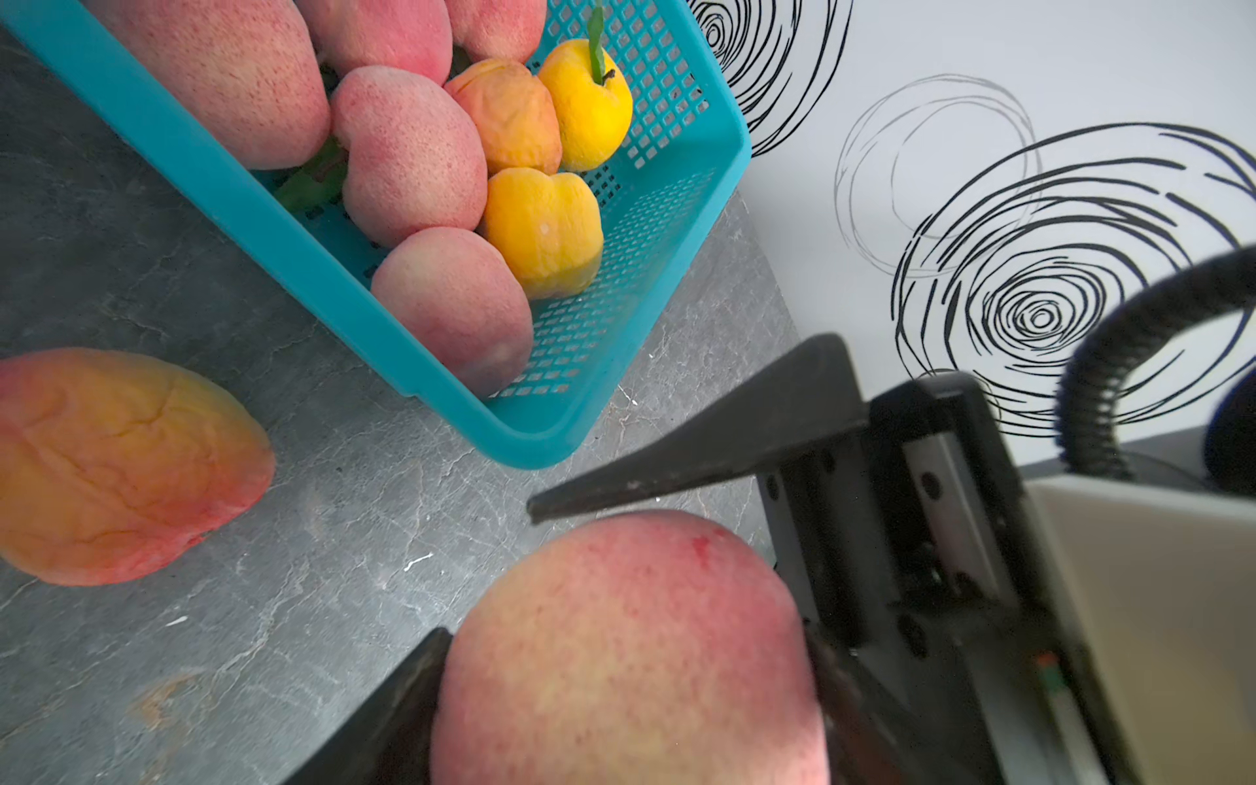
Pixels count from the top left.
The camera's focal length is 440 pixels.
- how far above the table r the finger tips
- 7.1 inches
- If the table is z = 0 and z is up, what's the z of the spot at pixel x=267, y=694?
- 0.0 inches
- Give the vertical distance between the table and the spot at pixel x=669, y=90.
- 2.8 inches
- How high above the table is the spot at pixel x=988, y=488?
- 9.5 inches
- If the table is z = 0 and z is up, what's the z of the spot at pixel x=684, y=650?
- 8.3 inches
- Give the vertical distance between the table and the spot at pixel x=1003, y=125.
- 9.7 inches
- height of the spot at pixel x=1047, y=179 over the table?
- 10.5 inches
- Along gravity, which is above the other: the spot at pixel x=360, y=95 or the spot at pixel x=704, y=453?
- The spot at pixel x=704, y=453
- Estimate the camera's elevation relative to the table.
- 10.2 inches
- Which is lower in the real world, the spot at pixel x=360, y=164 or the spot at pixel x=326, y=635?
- The spot at pixel x=326, y=635
